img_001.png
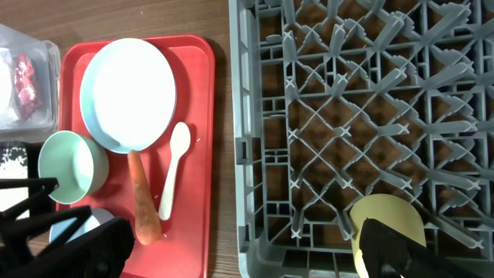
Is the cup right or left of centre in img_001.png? left
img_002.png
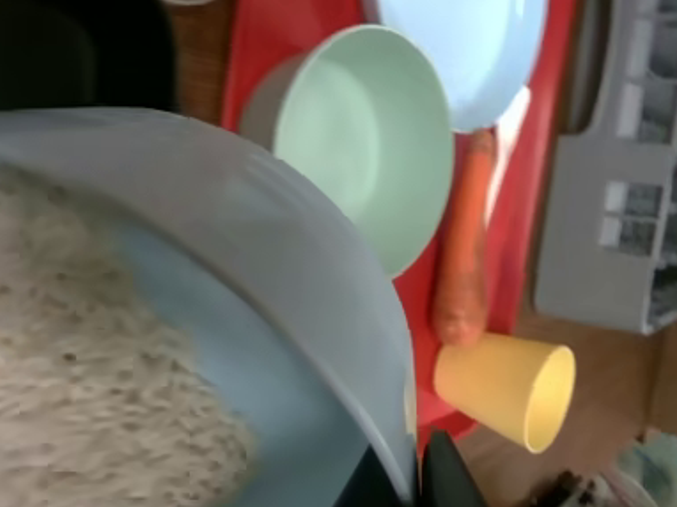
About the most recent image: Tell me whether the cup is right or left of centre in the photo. right
